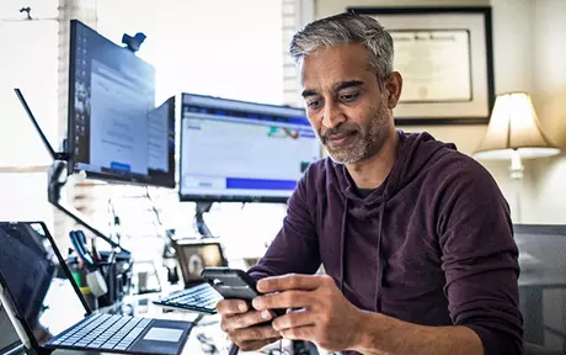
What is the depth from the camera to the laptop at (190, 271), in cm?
155.7
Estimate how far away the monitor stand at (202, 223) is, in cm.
187.8
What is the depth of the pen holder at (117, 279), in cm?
132.7
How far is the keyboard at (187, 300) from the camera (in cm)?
123.4
